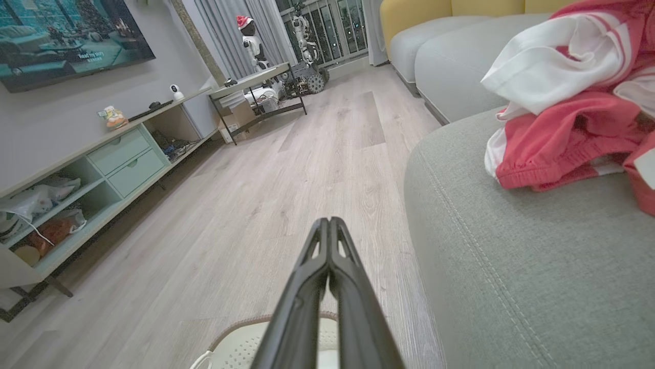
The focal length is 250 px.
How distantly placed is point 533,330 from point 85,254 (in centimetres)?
208.3

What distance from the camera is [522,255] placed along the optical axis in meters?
0.236

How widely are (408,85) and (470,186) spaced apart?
1712 millimetres

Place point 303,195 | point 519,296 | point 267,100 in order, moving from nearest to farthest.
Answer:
point 519,296, point 303,195, point 267,100

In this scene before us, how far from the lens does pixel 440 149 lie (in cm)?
44.5

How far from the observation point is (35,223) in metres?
1.208

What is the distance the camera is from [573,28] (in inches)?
8.75

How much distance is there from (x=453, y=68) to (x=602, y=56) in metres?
0.827

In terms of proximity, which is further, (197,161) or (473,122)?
(197,161)

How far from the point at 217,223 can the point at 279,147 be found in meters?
0.820

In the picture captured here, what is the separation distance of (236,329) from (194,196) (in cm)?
136.7

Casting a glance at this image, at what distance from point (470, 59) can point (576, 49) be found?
0.769 metres

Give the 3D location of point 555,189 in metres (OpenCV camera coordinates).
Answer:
(0.242, 0.005, 0.267)

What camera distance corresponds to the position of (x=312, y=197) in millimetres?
1142

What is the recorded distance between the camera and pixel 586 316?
181 mm

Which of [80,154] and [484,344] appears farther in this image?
[80,154]

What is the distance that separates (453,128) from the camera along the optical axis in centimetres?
48.7

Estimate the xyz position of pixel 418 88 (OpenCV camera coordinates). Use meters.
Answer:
(0.576, -0.599, 1.592)

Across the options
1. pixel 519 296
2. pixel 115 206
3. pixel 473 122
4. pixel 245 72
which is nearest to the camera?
pixel 519 296

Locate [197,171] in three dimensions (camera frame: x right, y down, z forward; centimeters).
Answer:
(-106.1, -10.9, 210.7)

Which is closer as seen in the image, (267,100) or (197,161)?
(197,161)

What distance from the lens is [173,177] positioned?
2208mm

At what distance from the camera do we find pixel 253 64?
127.61 inches
